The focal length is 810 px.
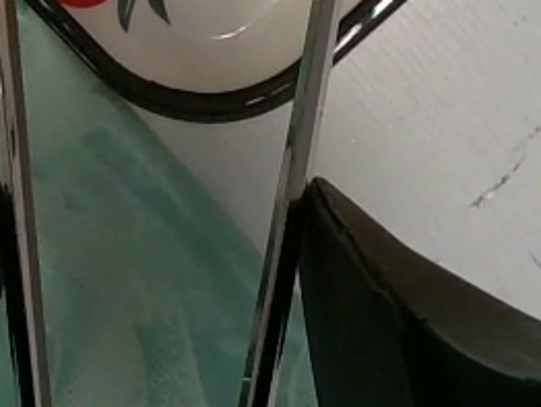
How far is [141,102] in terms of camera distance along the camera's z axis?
23.0 cm

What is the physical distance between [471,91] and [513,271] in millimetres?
63

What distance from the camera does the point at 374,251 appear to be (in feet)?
0.36

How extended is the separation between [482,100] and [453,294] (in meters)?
0.17

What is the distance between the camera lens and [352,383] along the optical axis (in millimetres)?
107

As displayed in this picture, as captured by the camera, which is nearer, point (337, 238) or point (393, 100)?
point (337, 238)

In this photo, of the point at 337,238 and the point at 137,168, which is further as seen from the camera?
the point at 137,168

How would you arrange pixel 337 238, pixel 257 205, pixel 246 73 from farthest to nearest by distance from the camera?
1. pixel 257 205
2. pixel 246 73
3. pixel 337 238

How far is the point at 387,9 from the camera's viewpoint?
0.23 meters

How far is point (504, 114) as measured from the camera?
0.26 metres

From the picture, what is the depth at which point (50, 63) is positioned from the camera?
23.1cm

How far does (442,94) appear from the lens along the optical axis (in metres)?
0.26

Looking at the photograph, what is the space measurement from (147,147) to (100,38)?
0.04 meters

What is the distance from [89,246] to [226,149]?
0.05 meters

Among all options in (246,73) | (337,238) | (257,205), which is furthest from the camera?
(257,205)

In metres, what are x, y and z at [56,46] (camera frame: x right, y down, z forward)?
(-0.063, -0.046, 0.229)

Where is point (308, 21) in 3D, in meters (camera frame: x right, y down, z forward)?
(0.011, -0.053, 0.233)

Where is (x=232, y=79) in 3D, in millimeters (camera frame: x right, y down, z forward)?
(-11, -37, 238)

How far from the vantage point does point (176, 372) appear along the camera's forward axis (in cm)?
27.2

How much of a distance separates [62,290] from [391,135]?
0.377 feet

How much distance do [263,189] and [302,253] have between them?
0.376 ft

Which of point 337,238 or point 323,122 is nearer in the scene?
point 337,238

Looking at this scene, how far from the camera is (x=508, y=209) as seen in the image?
271 millimetres
